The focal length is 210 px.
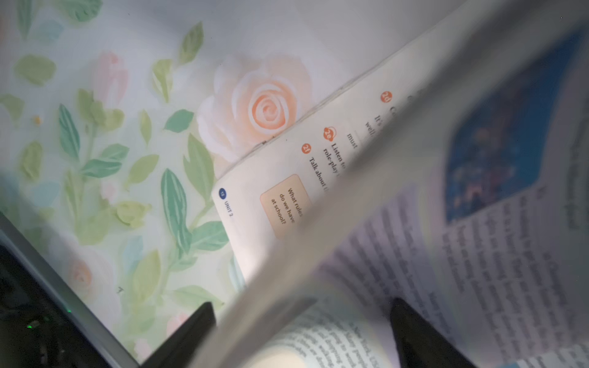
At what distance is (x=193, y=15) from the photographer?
0.502 ft

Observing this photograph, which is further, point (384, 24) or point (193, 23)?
point (193, 23)

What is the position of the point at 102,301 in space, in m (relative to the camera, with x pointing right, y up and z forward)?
(-0.183, -0.099, 0.195)

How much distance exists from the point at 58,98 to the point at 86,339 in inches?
8.46

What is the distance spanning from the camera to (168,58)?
0.526ft

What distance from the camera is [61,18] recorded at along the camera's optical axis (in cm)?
18.0

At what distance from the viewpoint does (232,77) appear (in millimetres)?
150

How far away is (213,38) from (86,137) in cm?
14.5

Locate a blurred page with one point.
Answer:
(398, 152)

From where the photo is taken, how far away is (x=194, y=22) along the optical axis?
6.03 inches

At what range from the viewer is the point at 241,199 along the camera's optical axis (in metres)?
0.155

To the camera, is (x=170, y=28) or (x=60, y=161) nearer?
(x=170, y=28)

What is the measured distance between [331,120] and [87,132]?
0.215m

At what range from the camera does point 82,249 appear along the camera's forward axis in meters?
0.196

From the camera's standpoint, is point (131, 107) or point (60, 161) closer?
point (131, 107)

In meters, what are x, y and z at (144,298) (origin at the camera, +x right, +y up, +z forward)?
(-0.135, -0.091, 0.183)

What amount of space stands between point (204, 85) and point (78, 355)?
26.3 centimetres

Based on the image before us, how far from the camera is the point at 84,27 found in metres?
0.176
